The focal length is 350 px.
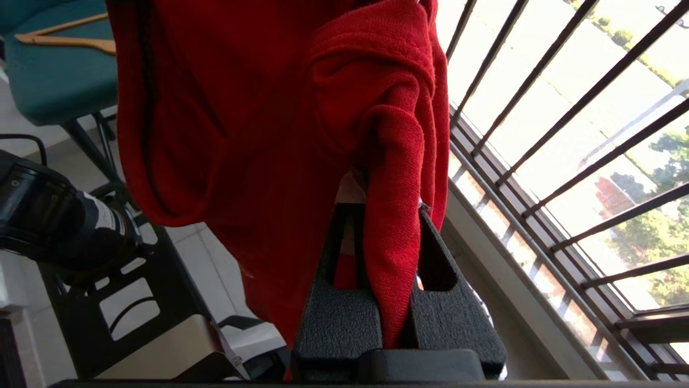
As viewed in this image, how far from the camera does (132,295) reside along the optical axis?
0.45 metres

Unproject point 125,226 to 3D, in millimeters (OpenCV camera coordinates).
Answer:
(-299, 41, 457)

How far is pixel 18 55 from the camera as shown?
2.895ft

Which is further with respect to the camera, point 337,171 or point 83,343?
point 83,343

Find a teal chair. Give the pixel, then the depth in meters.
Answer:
(58, 81), 0.855 meters

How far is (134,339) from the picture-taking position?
42.2 cm

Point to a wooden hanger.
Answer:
(64, 38)

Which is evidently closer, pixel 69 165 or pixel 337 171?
pixel 337 171

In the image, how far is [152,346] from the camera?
414mm

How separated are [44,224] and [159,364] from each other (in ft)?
0.65

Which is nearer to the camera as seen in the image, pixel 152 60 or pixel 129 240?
pixel 152 60

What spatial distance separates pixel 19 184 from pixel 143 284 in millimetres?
189

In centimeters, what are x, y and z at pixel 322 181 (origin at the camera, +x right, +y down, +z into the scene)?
(-1.0, -0.5, 12.8)

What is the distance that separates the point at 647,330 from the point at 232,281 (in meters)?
1.24

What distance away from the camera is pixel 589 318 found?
3.178 ft

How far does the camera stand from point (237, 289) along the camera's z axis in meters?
1.24

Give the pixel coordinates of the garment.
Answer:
(393,162)

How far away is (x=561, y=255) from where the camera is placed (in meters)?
1.01

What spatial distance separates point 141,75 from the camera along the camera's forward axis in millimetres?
162

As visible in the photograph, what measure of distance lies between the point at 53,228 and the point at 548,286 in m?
1.14
